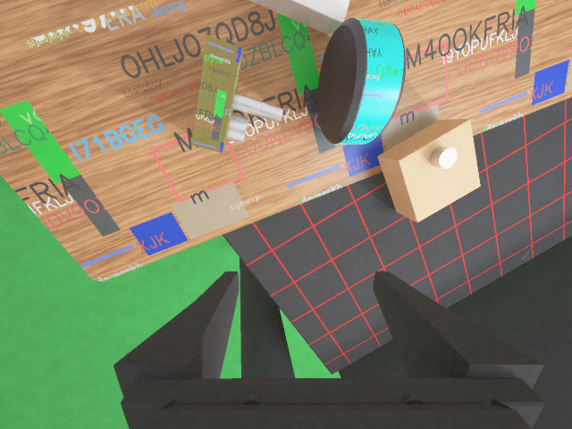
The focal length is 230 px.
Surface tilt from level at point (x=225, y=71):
0 degrees
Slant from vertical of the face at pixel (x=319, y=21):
0 degrees
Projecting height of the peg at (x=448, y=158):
1.2 centimetres
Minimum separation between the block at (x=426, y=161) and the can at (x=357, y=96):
4.4 centimetres
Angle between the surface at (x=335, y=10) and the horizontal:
0 degrees
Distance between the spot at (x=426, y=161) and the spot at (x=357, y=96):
12.3 centimetres
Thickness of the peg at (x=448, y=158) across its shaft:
1.9 centimetres
